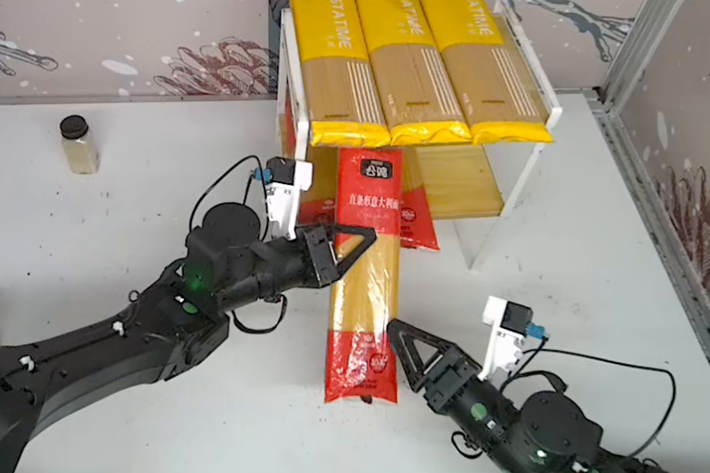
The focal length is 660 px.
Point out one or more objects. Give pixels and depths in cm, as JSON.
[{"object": "small spice jar black lid", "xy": [82, 154], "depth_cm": 108.9}]
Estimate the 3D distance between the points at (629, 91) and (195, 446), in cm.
99.3
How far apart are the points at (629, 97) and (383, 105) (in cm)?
74.4
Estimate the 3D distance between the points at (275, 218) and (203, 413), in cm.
31.7
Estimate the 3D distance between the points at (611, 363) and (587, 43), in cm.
71.2
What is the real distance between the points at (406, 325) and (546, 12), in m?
0.696
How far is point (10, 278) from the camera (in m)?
0.999
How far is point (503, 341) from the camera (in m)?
0.704
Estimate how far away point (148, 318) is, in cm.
61.0
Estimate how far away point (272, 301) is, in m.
0.709
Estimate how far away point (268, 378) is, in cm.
87.7
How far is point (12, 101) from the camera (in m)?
1.271
